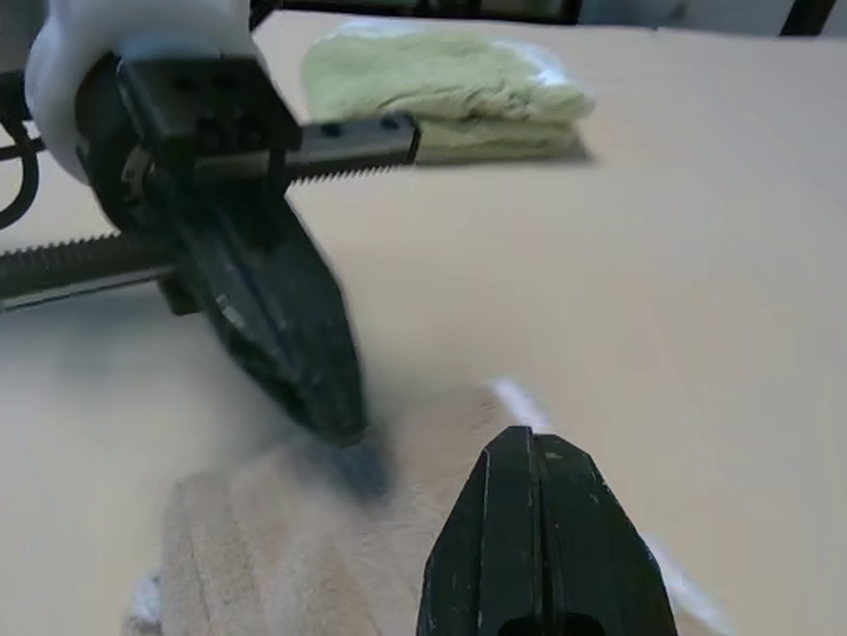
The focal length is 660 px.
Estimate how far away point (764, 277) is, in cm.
38.9
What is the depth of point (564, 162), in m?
0.441
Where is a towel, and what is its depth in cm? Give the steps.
Location: (486, 99)
Opposite edges: (302, 72), (577, 119)
Span in pixels = √((577 - 302)² + (119 - 72)²) = 279 px
Physical span ≈ 18.0 cm
Distance from the camera = focal length × physical span / span in pixels = 660 × 18.0 / 279 = 42.6 cm
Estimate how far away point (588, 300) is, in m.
0.341
